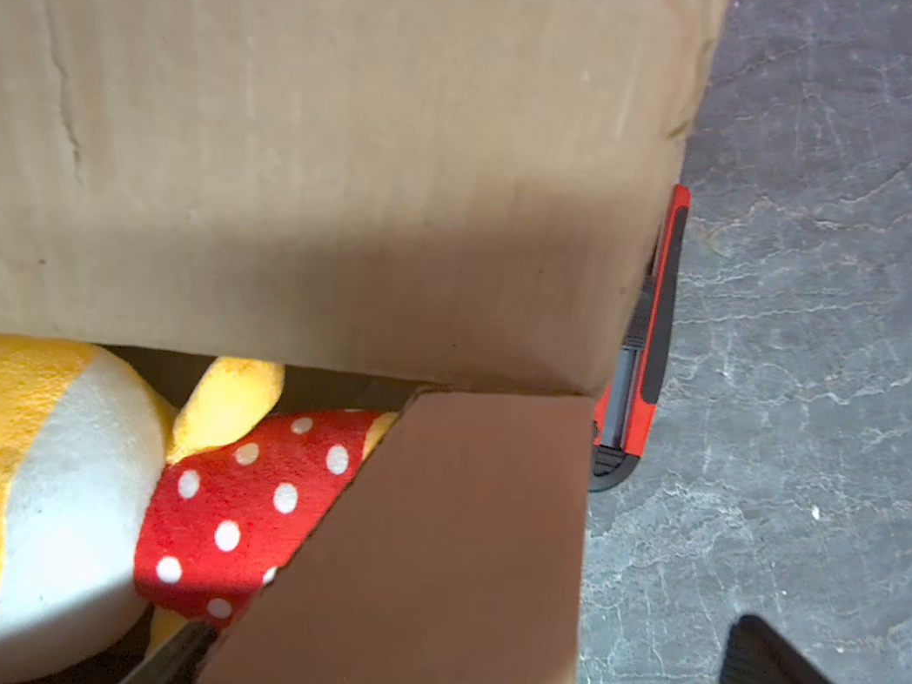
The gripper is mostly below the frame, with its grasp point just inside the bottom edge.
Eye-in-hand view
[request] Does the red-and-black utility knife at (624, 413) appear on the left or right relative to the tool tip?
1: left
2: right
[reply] 2: right
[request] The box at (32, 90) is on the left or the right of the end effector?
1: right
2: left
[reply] 2: left
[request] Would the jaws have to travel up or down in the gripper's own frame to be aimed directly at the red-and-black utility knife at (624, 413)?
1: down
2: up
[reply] 1: down
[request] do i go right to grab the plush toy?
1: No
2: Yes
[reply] 1: No
